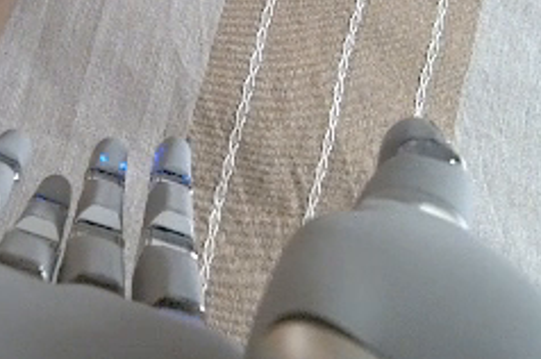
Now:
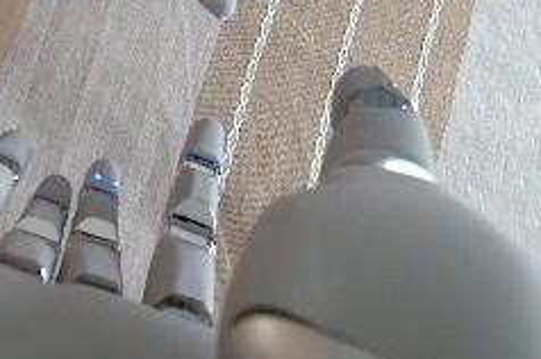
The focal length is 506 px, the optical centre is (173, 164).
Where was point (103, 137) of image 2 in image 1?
[117, 86]
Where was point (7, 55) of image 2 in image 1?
[16, 4]
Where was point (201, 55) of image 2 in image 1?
[215, 1]
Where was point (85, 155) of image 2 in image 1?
[98, 109]
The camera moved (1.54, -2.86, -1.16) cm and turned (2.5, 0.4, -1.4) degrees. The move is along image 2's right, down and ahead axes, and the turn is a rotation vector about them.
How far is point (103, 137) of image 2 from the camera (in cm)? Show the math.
In image 1: (117, 86)
Lens distortion: small, but non-square pixels can throw off triangulation
Estimated depth ≈ 58.0 cm
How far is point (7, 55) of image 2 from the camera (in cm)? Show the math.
In image 1: (16, 4)
Lens distortion: small, but non-square pixels can throw off triangulation
Estimated depth ≈ 57.8 cm
